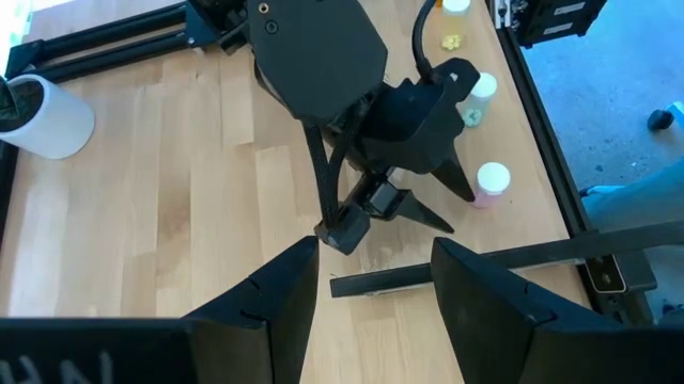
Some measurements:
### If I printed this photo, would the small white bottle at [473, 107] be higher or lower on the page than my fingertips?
higher

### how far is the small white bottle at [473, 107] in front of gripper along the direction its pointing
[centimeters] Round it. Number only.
25

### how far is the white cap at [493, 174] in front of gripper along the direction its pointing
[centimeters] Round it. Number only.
18

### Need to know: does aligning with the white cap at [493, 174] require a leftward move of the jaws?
no

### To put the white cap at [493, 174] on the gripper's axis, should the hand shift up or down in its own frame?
down

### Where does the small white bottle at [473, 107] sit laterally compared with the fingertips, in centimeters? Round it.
right 12

